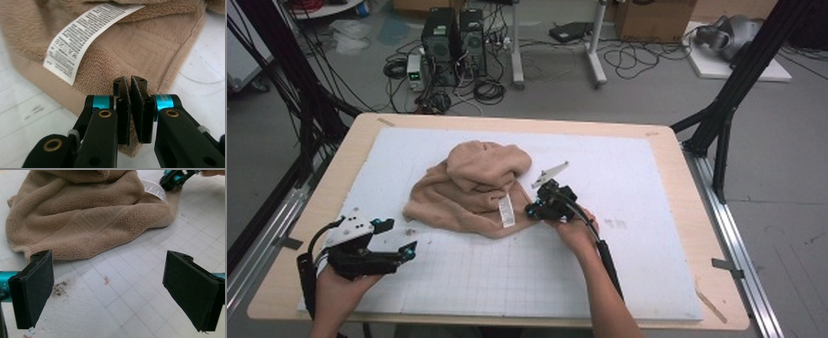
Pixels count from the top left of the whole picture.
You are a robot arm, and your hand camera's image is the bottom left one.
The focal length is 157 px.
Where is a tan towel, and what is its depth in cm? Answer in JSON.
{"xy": [85, 211], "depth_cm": 21.9}
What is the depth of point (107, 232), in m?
0.212
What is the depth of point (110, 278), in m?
0.186
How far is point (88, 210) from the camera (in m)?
0.219
